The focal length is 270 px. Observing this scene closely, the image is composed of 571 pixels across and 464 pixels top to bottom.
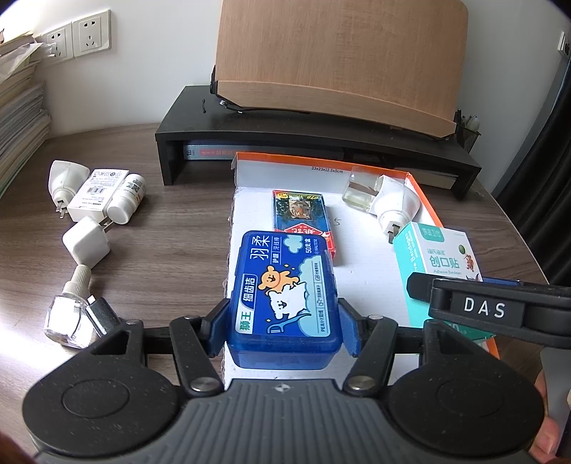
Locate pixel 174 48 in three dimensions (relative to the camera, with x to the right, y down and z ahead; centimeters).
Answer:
(-18.8, -33.5, 33.7)

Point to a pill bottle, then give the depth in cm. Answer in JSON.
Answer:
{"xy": [127, 198], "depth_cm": 25.0}

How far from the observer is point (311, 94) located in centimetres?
30.3

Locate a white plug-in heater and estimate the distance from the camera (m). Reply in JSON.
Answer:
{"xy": [66, 178], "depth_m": 0.236}

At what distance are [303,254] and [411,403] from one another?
0.388 feet

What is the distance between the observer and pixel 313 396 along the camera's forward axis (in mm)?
55

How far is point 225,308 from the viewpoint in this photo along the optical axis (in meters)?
0.13

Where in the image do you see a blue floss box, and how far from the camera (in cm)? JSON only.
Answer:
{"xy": [283, 296], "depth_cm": 13.9}

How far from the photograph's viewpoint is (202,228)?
27.2cm

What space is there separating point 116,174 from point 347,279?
29.7 cm

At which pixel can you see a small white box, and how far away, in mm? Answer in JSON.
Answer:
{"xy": [96, 194], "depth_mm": 249}

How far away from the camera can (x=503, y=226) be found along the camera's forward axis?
0.38 m

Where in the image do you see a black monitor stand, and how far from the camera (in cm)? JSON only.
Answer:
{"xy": [285, 118], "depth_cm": 31.2}

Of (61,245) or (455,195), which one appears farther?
(455,195)

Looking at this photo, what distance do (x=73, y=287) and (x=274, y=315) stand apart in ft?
0.59

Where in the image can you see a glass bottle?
(70, 314)

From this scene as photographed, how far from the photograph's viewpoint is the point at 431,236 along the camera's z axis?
0.19 m

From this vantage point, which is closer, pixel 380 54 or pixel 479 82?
pixel 380 54

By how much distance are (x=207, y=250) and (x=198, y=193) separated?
0.09m

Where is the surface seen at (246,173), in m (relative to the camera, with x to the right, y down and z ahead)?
(-0.044, -0.082, 0.307)

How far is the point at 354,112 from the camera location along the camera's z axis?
0.32 m

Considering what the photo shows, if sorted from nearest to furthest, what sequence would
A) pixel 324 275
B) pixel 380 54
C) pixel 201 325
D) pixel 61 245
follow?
1. pixel 201 325
2. pixel 324 275
3. pixel 61 245
4. pixel 380 54

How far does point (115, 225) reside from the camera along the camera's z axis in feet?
0.85
